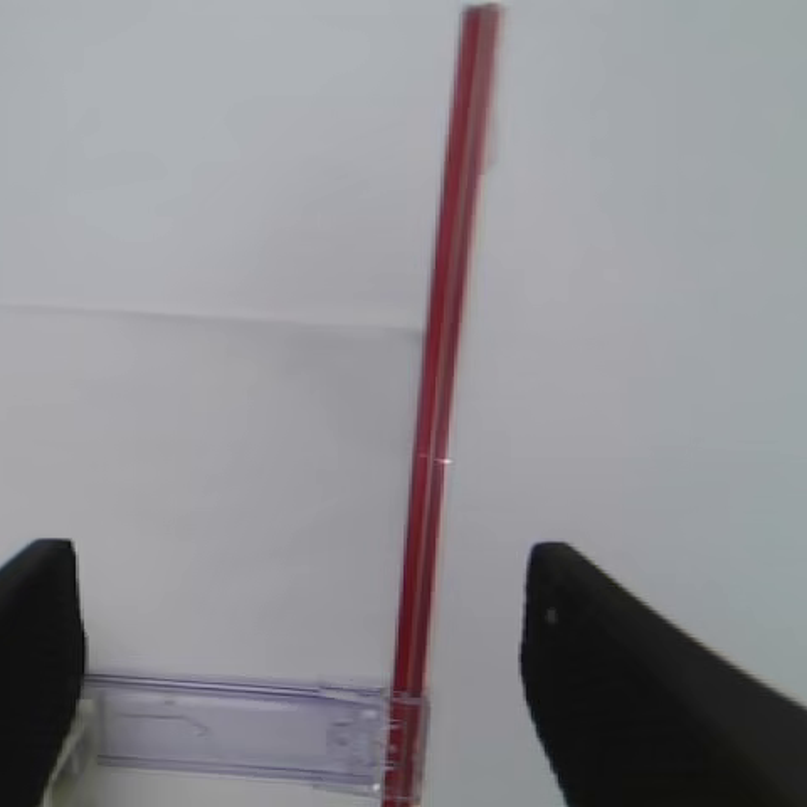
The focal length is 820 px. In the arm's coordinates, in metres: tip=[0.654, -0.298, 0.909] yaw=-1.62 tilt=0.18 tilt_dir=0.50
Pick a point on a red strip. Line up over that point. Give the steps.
Red strip: pixel (473, 93)
Spot straight below the gripper: (341, 385)
Gap right in the picture ≈ 0.035 m
Gap up in the picture ≈ 0.085 m
Picture right, in the arm's axes = (cos(yaw), sin(yaw)) = (cos(-1.62), sin(-1.62)) = (-0.049, -0.999)
Picture up, in the arm's axes = (-sin(yaw), cos(yaw)) = (0.999, -0.049)
Move = gap right * picture right + gap up * picture up = 0.035 * (-0.049, -0.999) + 0.085 * (0.999, -0.049) = (0.083, -0.039) m
Target = tip + move = (0.654, -0.298) + (0.083, -0.039) = (0.737, -0.337) m
Distance to move = sqrt(0.083^2 + (-0.039)^2) = 0.092 m
Lined up to begin with (within 0.02 m)? 0.092 >= 0.02, so no
